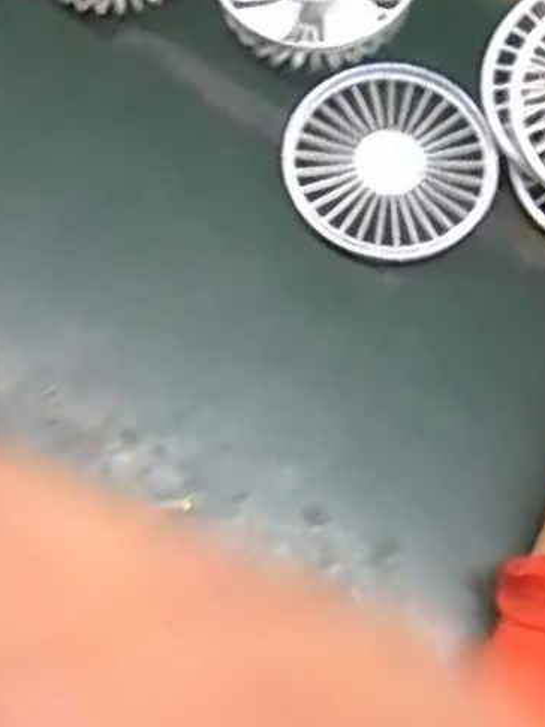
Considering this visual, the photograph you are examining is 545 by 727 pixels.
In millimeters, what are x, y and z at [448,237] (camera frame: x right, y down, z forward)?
(72, -52, 405)

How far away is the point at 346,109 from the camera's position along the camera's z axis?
1.427ft

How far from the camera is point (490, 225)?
1.352 ft

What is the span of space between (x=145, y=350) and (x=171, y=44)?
13.8 centimetres

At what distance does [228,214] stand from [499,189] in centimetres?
11.4

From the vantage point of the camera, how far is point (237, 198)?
0.414 metres

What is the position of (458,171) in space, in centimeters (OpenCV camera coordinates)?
(8.0, -8.2, 42.0)

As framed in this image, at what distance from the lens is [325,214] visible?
0.414 metres

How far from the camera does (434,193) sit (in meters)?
0.417

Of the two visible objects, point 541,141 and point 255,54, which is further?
point 255,54

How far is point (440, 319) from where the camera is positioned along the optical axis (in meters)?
0.418

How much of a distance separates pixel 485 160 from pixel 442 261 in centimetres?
4.7

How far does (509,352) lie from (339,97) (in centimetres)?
13.3

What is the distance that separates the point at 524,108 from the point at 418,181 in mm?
53

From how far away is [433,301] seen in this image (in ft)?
1.366

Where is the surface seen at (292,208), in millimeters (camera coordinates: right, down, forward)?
(8, -65, 415)

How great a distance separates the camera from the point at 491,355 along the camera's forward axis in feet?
1.383

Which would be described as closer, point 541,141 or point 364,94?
point 541,141

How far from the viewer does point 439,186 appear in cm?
41.8

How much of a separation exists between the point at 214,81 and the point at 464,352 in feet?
0.526
